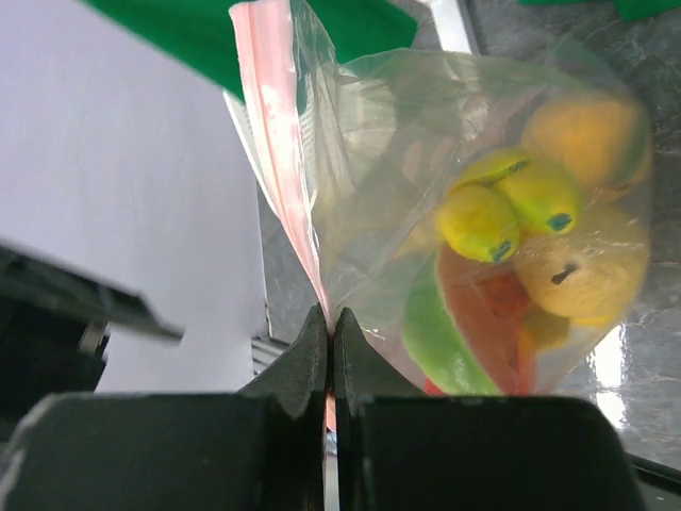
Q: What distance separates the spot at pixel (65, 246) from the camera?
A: about 67.3 centimetres
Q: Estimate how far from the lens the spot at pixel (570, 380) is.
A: about 38.6 centimetres
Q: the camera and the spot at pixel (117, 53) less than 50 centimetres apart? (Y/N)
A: N
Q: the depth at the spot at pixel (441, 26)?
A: about 42.8 centimetres
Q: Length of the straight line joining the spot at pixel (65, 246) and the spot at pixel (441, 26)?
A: about 64.3 centimetres
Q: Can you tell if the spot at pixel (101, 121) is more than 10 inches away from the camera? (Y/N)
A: Y
